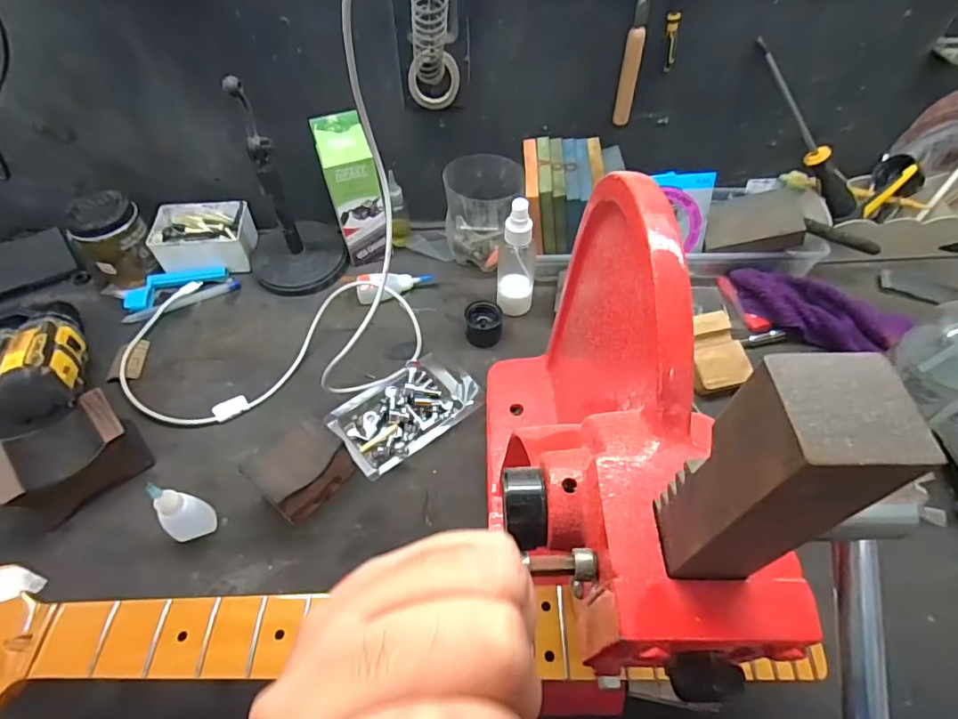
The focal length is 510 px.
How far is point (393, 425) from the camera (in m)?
0.485
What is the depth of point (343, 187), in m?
0.559
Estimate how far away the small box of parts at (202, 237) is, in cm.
61.8
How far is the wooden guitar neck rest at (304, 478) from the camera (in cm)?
43.9
